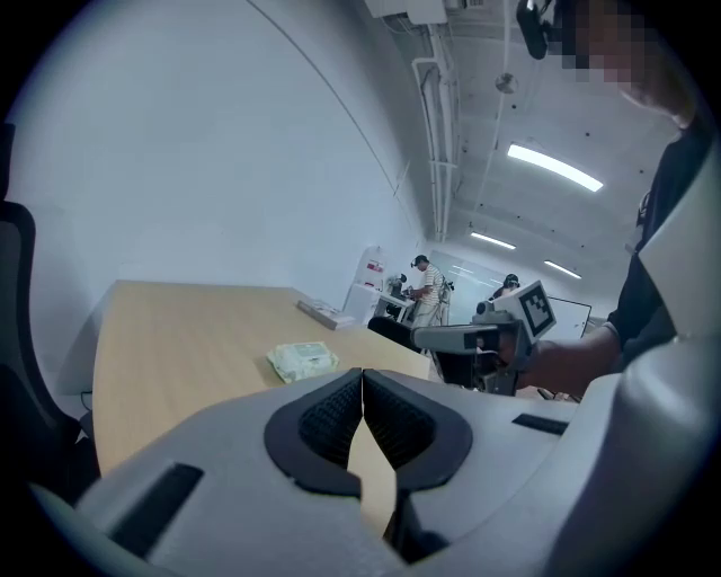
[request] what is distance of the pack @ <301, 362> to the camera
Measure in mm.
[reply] 373 mm
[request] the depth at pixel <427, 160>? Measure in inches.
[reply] 105.8 in
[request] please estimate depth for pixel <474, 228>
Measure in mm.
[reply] 4025 mm
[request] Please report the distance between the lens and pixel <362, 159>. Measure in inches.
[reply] 52.3 in
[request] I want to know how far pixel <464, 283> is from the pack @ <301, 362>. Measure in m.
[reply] 5.002 m
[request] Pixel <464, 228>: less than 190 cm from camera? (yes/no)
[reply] no
